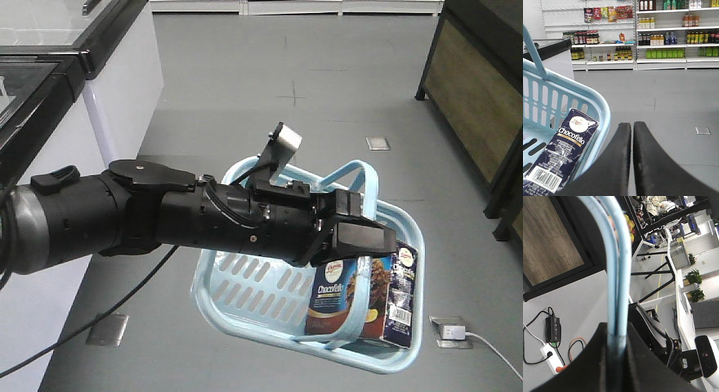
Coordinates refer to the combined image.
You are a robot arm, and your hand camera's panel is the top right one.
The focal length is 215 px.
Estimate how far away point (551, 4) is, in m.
4.063
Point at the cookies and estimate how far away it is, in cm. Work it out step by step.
Position in the image: (557, 159)
Edge pixels: (542, 151), (573, 172)
Apparent size = sqrt((573 - 542)**2 + (172 - 151)**2) = 37 px
Real size ~ 4.1 cm
Depth = focal length * real size / apparent size = 215 * 4.1 / 37 = 23.8 cm
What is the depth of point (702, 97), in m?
2.581
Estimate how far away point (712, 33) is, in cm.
373.0
